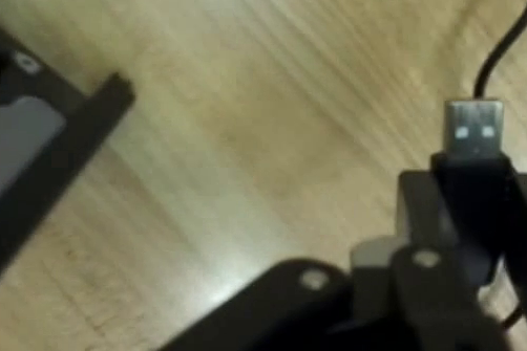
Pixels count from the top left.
The usb near 473,127 is roughly 1.2 cm across.
The usb near 473,127 sits 16.5 cm from the camera.
